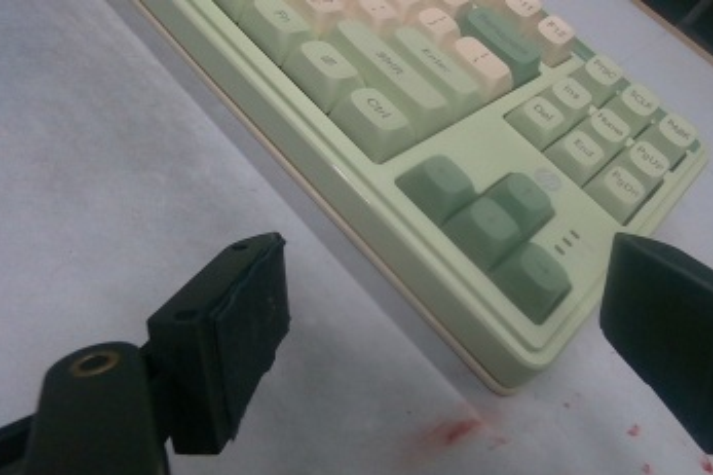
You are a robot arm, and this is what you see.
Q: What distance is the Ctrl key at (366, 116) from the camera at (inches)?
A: 5.2
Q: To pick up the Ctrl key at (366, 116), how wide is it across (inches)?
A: 0.8
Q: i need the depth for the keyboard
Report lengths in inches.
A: 6.0
